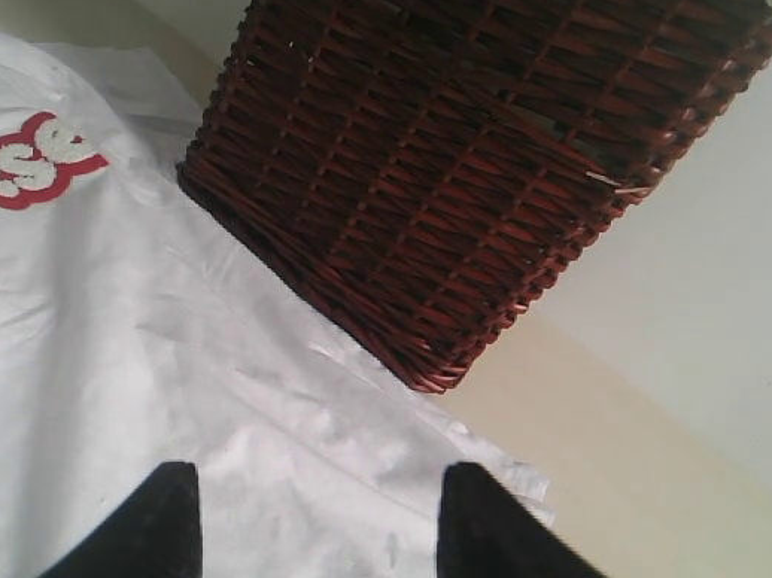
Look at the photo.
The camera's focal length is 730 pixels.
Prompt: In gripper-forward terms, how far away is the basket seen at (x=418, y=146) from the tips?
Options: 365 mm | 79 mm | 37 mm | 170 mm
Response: 365 mm

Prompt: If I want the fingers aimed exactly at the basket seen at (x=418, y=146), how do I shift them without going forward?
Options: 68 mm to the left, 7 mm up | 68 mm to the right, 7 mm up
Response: 68 mm to the right, 7 mm up

